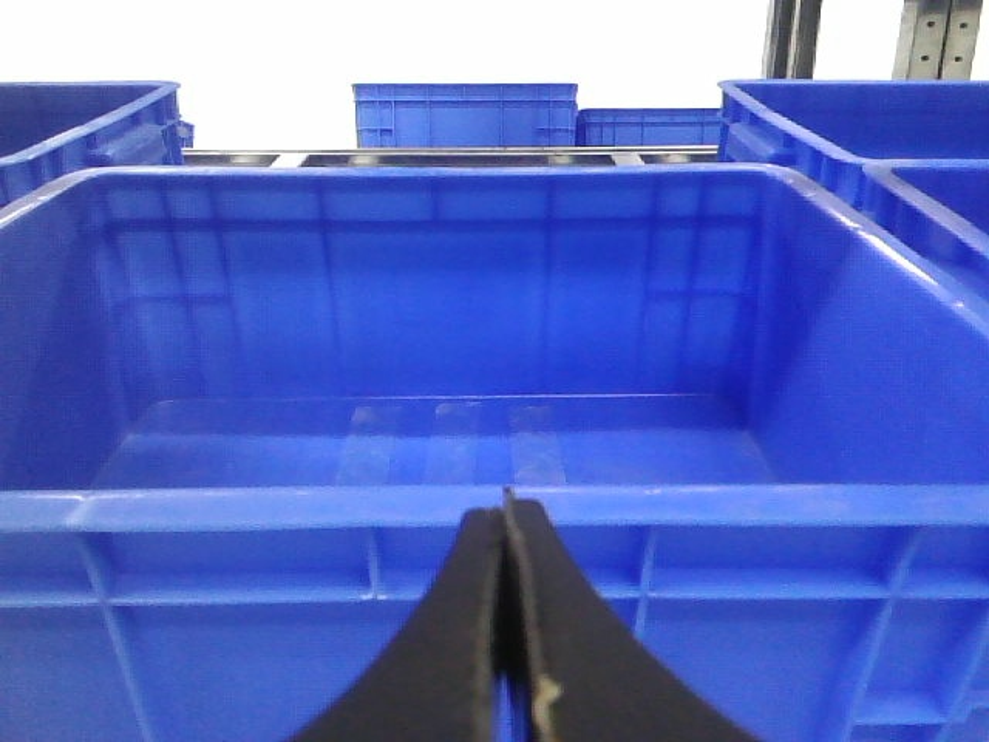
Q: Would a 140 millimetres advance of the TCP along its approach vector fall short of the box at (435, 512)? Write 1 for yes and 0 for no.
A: 0
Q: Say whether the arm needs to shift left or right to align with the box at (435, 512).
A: Looks like left.
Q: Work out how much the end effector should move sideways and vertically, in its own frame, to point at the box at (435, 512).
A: Go 17 millimetres to the left and 29 millimetres down.
